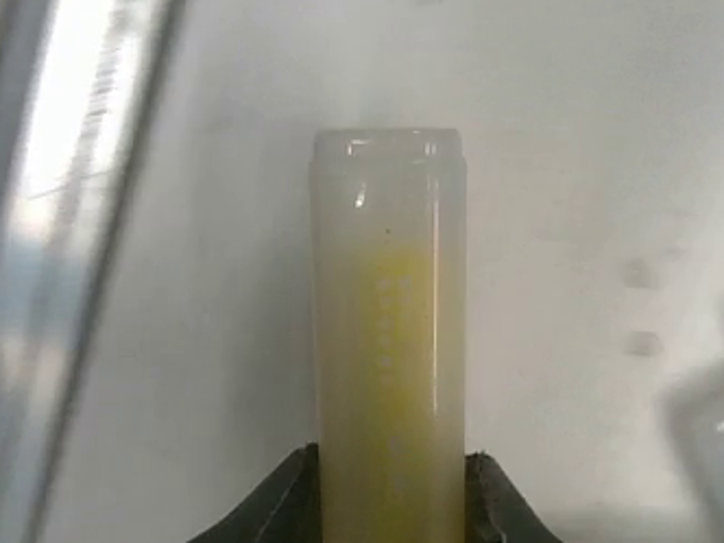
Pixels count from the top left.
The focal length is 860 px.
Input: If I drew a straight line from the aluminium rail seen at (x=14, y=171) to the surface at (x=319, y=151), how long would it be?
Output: about 6.6 cm
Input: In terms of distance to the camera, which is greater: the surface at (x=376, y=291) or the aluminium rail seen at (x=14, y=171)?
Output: the aluminium rail seen at (x=14, y=171)
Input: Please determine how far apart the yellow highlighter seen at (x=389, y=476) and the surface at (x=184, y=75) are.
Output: about 8.4 cm
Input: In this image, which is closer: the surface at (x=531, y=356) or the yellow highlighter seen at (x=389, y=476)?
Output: the yellow highlighter seen at (x=389, y=476)
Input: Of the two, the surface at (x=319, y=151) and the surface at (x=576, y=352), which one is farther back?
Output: the surface at (x=576, y=352)
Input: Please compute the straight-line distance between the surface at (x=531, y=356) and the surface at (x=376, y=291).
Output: about 5.9 cm
